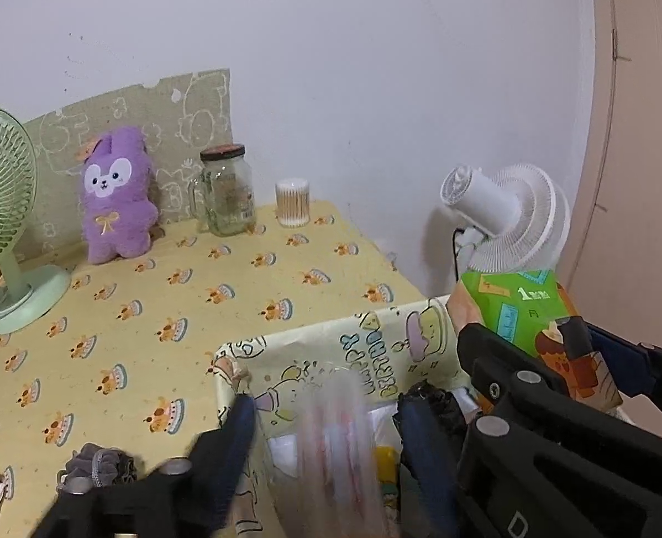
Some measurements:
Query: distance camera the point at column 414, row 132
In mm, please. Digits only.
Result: 685
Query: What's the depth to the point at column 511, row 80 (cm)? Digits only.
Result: 68.5
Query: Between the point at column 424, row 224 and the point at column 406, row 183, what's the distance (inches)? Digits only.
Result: 4.9
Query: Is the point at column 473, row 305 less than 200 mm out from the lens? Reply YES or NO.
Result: YES.
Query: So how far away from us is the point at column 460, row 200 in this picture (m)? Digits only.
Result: 0.606
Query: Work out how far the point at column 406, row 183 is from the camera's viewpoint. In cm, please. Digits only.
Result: 74.0
